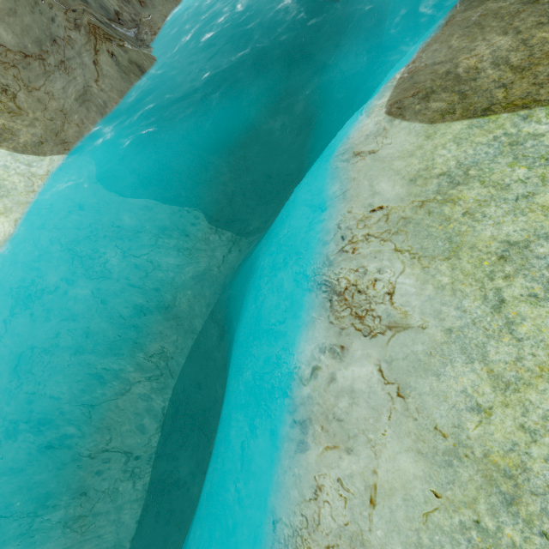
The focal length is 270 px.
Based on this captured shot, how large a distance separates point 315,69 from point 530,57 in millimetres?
11470

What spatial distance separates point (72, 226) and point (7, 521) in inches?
415

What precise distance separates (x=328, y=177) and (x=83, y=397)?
11969mm

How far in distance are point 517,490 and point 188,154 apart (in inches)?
616

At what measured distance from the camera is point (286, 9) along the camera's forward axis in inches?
610

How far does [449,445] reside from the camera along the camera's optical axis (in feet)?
11.5

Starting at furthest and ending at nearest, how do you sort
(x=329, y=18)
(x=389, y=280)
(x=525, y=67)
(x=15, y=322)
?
(x=329, y=18) > (x=15, y=322) > (x=525, y=67) > (x=389, y=280)

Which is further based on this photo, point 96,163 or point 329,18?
point 329,18

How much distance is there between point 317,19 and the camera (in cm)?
1515

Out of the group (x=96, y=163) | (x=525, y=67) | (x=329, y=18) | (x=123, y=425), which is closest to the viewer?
(x=525, y=67)

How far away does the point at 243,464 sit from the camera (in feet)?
16.9

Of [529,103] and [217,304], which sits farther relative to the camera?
[217,304]

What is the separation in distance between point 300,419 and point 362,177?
192 inches

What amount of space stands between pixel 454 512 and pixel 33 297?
13.7m

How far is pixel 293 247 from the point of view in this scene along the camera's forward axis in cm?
637

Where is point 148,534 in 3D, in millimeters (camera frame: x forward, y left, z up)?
(10164, 4653, -9640)

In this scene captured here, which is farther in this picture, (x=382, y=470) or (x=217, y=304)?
(x=217, y=304)

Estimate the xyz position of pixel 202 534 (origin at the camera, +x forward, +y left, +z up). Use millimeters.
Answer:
(5484, 1448, -5202)

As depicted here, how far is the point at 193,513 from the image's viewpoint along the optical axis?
8.96m

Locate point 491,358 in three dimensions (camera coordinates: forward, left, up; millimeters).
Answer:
(3717, -2933, -1132)

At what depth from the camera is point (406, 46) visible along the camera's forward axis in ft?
30.7

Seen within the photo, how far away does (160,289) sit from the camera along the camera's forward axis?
11.9 metres

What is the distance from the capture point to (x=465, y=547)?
3.11 metres
